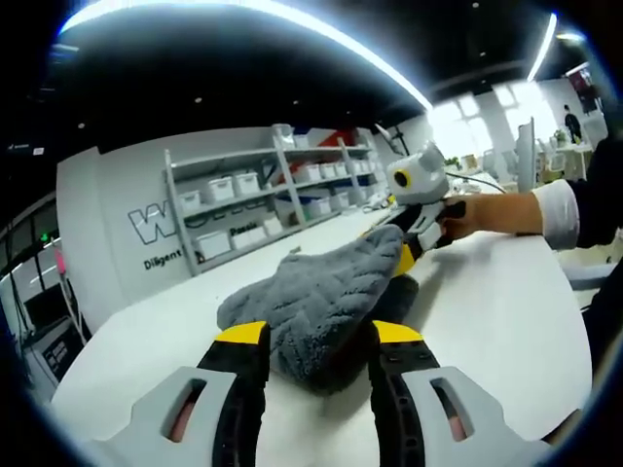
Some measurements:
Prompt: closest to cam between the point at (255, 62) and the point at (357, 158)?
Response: the point at (255, 62)

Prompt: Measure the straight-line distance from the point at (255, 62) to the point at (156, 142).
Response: 1.89m

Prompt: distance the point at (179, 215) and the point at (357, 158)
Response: 4.20m

